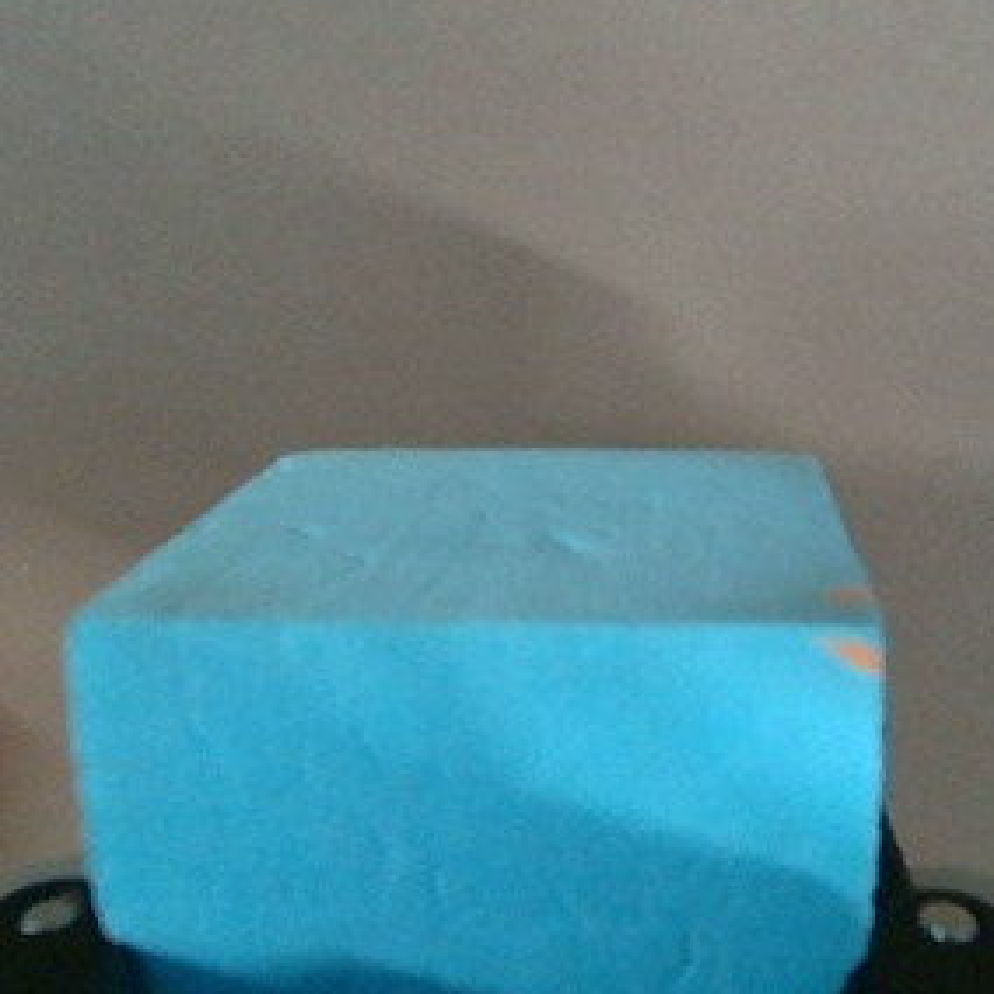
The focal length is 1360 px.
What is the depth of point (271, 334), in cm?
22.1
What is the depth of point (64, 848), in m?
0.26
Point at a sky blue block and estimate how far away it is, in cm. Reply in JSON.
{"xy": [481, 754], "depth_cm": 9.4}
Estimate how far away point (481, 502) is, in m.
0.13
